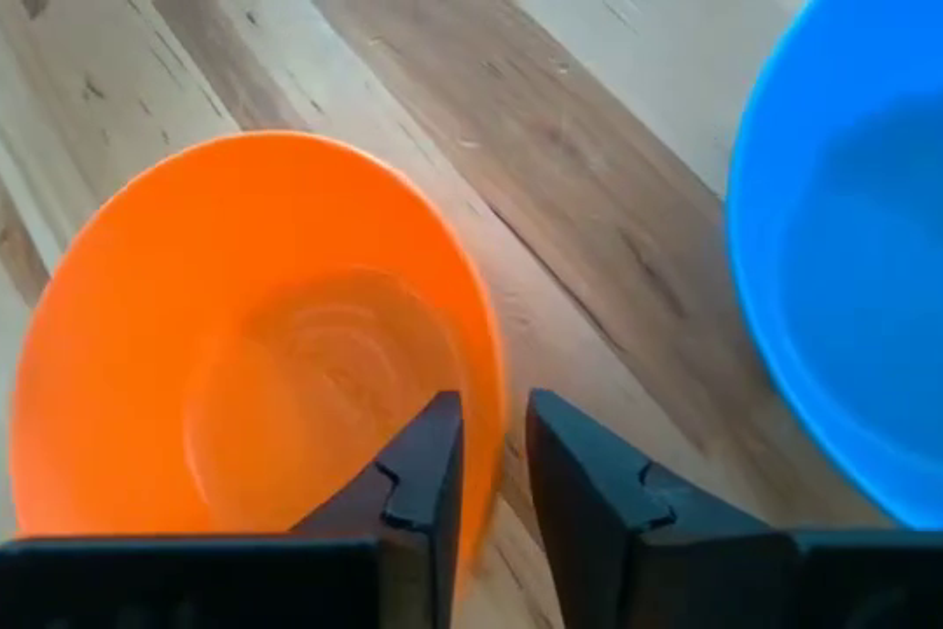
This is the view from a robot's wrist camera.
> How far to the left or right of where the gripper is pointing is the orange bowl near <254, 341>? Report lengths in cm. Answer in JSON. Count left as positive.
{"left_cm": 6.1}
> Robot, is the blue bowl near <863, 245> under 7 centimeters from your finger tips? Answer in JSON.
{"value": false}
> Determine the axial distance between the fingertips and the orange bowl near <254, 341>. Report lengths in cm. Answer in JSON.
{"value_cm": 4.4}
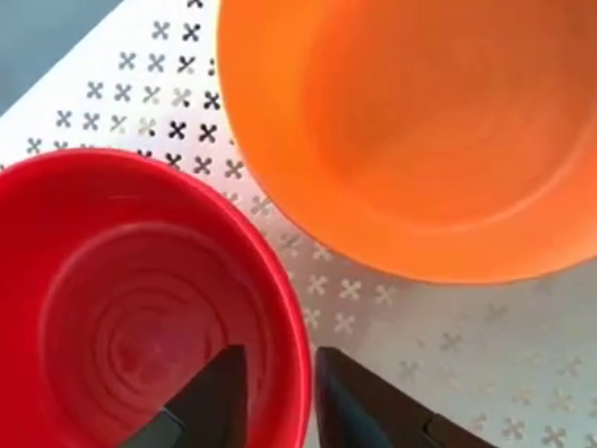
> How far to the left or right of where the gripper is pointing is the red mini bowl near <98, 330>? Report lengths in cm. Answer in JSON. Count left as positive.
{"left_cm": 5.3}
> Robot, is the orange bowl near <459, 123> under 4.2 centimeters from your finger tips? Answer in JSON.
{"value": false}
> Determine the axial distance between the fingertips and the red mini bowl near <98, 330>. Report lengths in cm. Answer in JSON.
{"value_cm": 4.1}
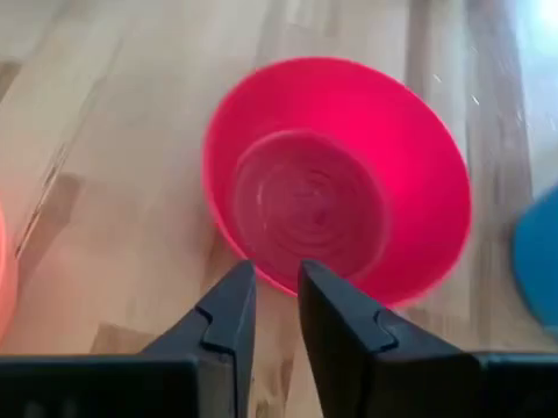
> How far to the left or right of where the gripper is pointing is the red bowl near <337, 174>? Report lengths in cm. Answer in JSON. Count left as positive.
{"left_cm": -3.9}
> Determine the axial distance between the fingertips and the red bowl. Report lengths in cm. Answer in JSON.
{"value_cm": 10.9}
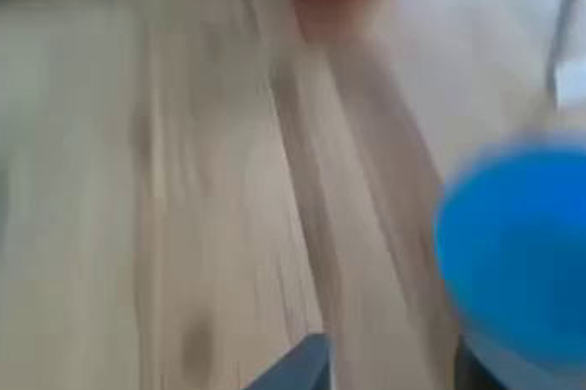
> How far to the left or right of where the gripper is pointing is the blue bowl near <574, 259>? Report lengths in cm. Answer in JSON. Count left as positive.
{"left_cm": -10.6}
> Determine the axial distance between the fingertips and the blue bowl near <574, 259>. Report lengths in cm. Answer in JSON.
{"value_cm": 17.9}
